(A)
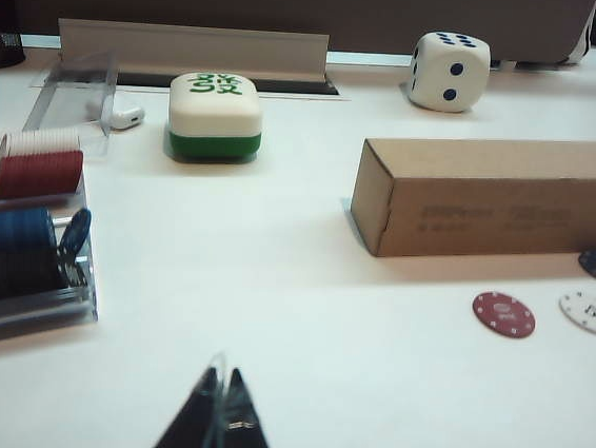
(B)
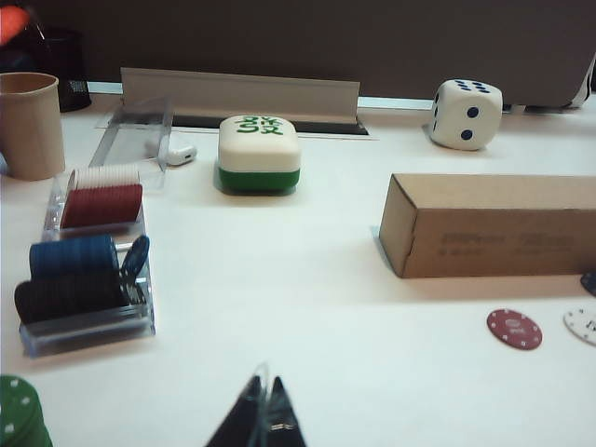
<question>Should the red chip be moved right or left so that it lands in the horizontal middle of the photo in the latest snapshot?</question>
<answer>left</answer>
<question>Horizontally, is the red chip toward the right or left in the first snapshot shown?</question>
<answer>right</answer>
